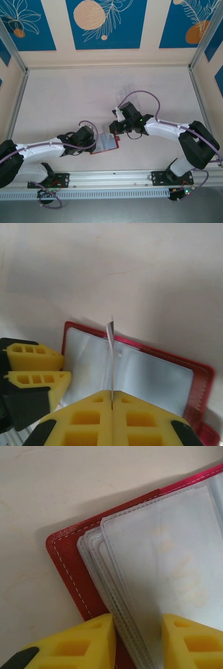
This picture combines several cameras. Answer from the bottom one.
<question>Which horizontal and vertical shift centers the end effector on the red cover at column 67, row 564 in m?</question>
<answer>Left: 0.031 meters, up: 0.027 meters</answer>
<question>Measured only along the gripper's pointing direction, how far away from the fingertips is the red cover at column 67, row 564 in m?</question>
<answer>0.009 meters</answer>
